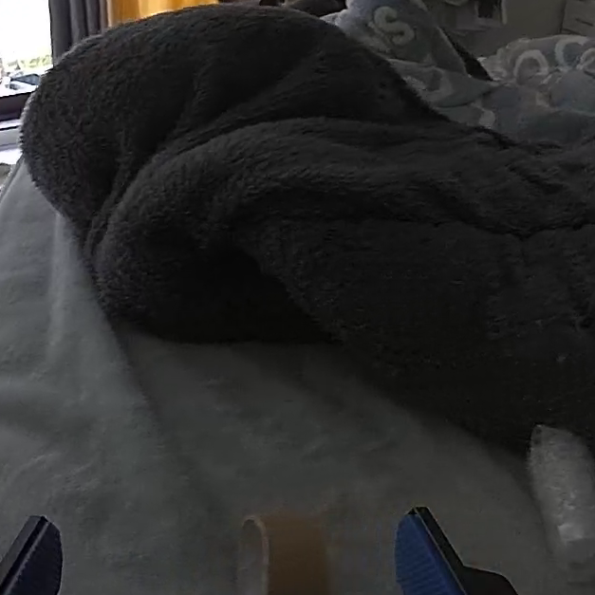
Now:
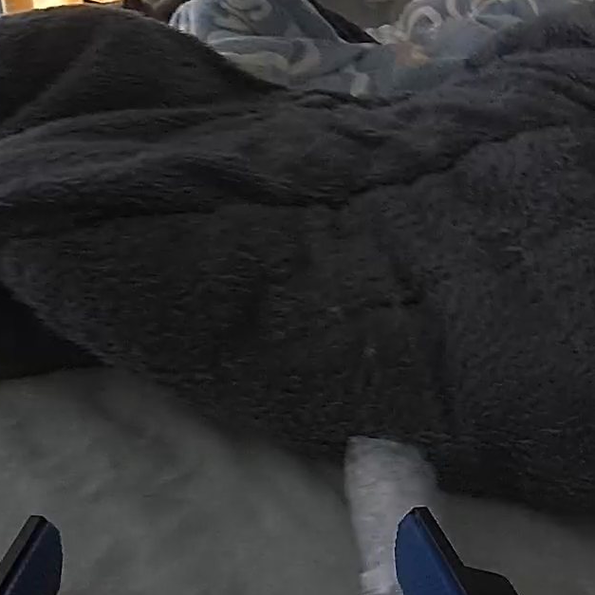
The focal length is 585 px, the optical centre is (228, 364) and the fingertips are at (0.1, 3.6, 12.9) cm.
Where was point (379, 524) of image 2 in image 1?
[564, 492]
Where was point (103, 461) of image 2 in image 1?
[317, 426]
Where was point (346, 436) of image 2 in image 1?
[533, 424]
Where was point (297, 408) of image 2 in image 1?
[500, 397]
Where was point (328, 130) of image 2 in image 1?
[511, 170]
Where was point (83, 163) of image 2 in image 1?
[343, 163]
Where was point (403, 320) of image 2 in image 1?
[582, 338]
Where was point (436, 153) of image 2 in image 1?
out of view
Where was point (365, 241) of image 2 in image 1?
[548, 270]
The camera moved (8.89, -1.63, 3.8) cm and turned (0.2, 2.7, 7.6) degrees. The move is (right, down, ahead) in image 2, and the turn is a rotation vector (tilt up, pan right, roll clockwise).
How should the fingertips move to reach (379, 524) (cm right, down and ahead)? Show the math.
Match in image 1: (564, 492)
Lens distortion: too large to triangulate
Estimated depth ≈ 18.5 cm
Right of the camera ≈ 5.0 cm
Down from the camera ≈ 5.3 cm
From the fingertips = (right, down, depth) − fingertips = (5.0, 5.3, 18.5) − (0.1, 3.6, 12.9) = (4.9, 1.7, 5.6) cm
Would closing now pinch that exact spot? no
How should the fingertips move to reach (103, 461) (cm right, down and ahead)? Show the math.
Match in image 1: (317, 426)
Lens distortion: small
With the camera's turn undone = (317, 426) rotated by (-0.2, -2.7, -7.6) degrees = (297, 417)
Disparity in x = 297 − 103 = 194 px
Pixels from centre = 297 − 228 = 69 px
Depth = (focal length × move right − pixels from centre × move ahead) / disparity = (585 × 8.89 − 69 × 3.8) / 194 = (5200.65 − 262.2) / 194 = 4938.45 / 194 = 25.5 cm
Right of the camera ≈ -5.6 cm
Down from the camera ≈ 4.3 cm
From the fingertips = (right, down, depth) − fingertips = (-5.6, 4.3, 25.5) − (0.1, 3.6, 12.9) = (-5.7, 0.7, 12.6) cm
Would closing now pinch that exact spot? no
